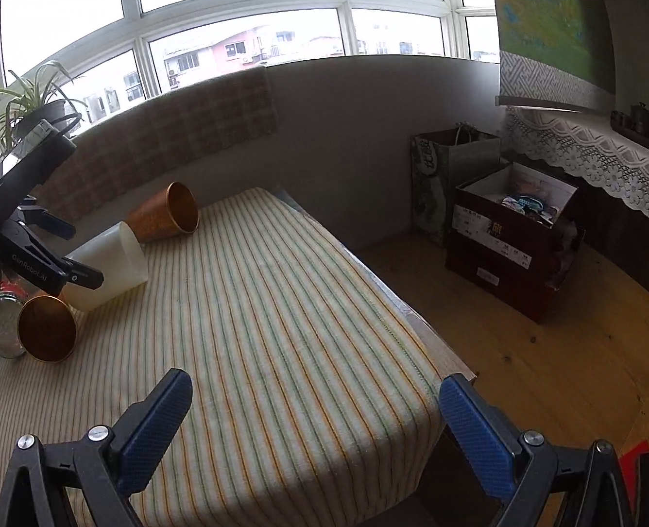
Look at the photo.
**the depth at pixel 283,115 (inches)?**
18.6 inches from the camera.

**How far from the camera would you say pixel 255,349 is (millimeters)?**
Roughly 204 millimeters from the viewpoint.

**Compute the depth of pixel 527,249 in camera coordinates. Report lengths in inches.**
Maybe 16.3 inches.

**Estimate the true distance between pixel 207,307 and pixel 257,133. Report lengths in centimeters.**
Estimated: 33.6 centimeters.

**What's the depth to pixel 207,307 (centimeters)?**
I'd say 24.8 centimeters.

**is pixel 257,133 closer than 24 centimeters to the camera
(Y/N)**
N

